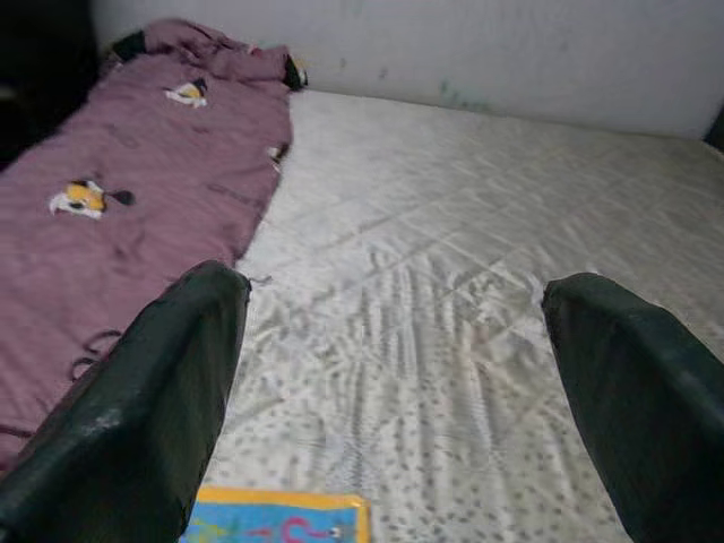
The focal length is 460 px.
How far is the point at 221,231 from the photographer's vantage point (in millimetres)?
694

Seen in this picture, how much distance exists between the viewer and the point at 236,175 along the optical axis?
32.95 inches

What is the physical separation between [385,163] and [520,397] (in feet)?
2.038

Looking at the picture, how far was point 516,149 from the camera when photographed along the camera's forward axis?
47.15 inches

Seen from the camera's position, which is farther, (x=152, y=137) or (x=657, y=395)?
(x=152, y=137)

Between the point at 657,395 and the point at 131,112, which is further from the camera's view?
the point at 131,112

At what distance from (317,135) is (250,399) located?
74.7 centimetres

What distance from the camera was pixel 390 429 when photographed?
0.490 metres

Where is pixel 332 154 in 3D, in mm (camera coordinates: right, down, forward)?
(-74, -246, 1016)

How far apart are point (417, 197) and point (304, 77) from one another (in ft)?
2.158

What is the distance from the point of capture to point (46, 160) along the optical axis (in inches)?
31.30

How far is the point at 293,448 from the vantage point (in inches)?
18.12

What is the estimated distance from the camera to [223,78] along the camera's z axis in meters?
1.187

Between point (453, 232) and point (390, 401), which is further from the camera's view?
point (453, 232)

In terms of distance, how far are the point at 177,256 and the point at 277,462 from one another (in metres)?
0.321

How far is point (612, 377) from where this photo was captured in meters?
0.077

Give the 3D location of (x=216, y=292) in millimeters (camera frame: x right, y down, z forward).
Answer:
(-27, 5, 82)

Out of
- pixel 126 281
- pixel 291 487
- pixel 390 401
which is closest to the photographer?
pixel 291 487

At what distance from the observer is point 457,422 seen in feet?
1.663

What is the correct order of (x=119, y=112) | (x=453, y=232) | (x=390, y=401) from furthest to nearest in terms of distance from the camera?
(x=119, y=112), (x=453, y=232), (x=390, y=401)

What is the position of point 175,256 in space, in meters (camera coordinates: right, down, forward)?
(-0.259, -0.013, 0.625)

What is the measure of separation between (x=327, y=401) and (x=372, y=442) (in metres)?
0.069
